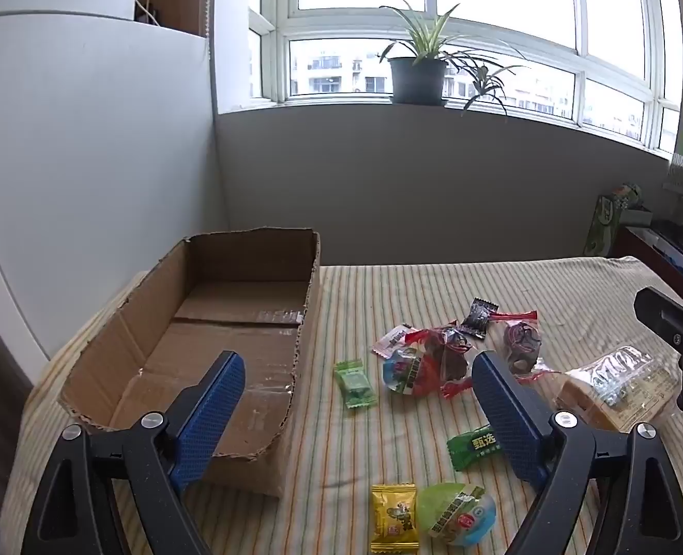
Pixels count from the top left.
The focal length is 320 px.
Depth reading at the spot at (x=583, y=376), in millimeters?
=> 184
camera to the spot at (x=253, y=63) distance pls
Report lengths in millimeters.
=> 1046
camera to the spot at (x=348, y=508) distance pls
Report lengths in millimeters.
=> 154
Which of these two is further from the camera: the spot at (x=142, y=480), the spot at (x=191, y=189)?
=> spot at (x=191, y=189)
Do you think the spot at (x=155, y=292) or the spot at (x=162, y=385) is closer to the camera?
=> spot at (x=162, y=385)
